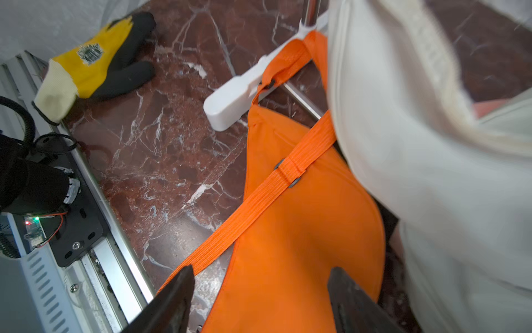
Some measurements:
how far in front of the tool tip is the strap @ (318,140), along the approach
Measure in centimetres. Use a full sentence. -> Along where the gripper points, the separation between its tips and the strap @ (318,140) is 14.5 centimetres.
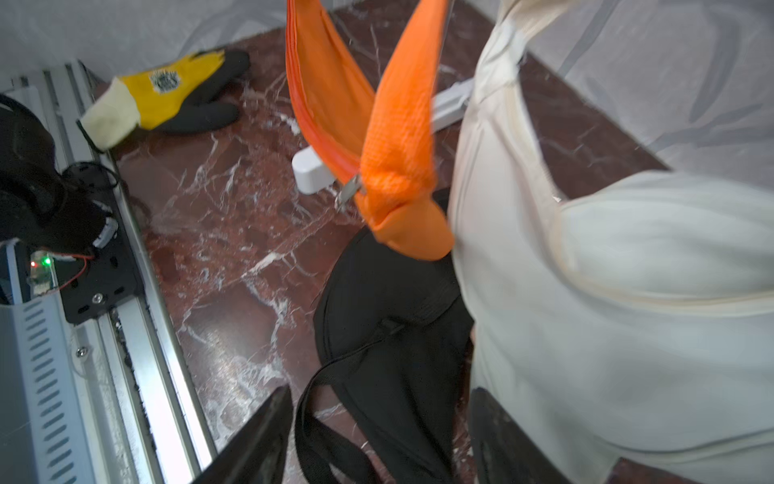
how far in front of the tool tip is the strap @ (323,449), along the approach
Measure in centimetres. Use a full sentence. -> Along where the gripper points, the separation between its tips and the strap @ (323,449) is 8.6 centimetres.
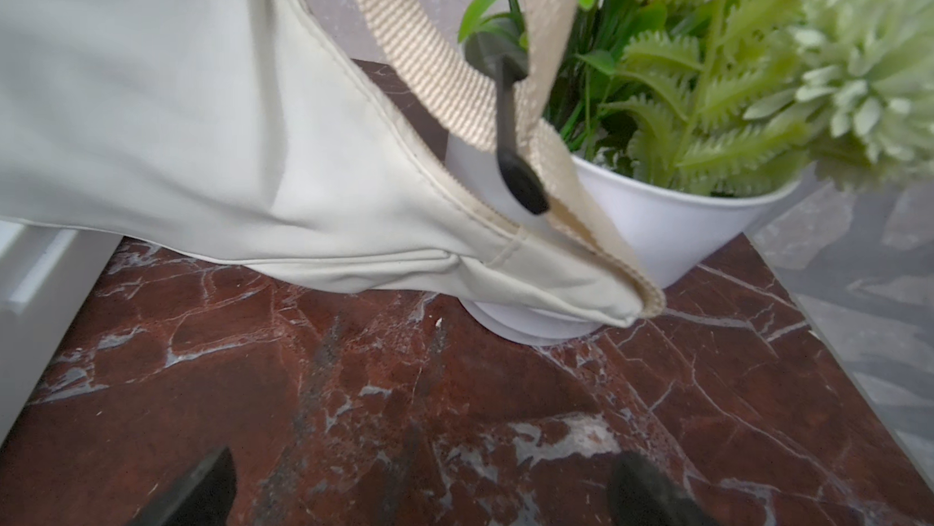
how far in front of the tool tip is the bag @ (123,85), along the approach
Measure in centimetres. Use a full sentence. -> Along where the gripper points, the separation between its tips and the bag @ (123,85) is 5.9 centimetres.
